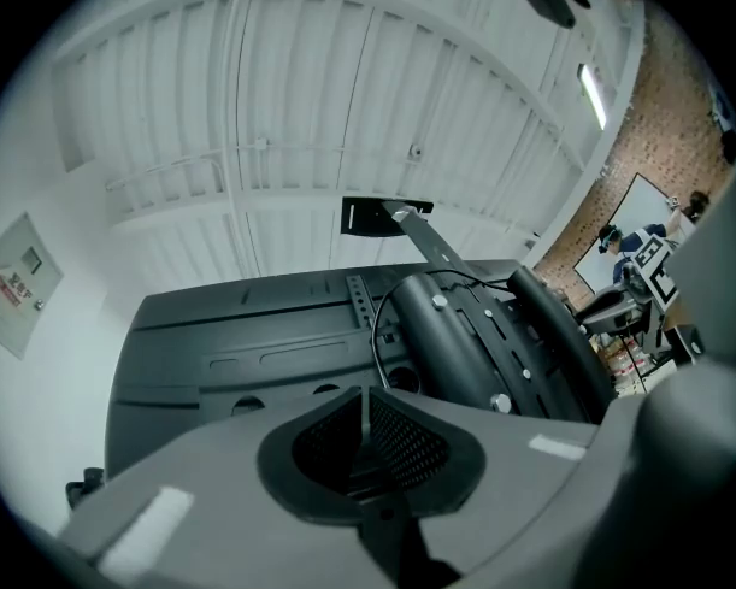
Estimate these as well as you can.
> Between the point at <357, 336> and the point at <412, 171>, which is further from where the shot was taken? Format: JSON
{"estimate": "point at <412, 171>"}
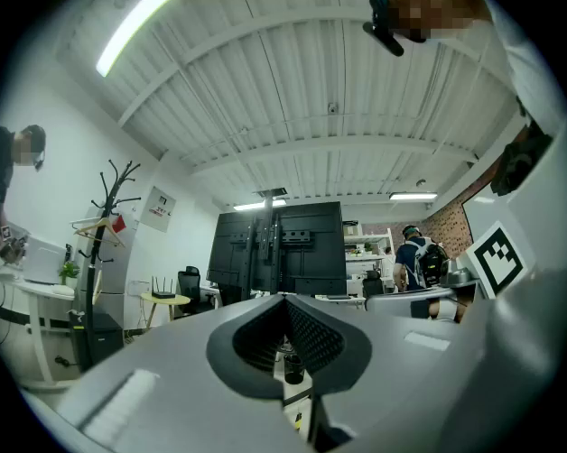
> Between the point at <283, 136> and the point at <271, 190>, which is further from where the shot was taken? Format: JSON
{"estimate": "point at <283, 136>"}
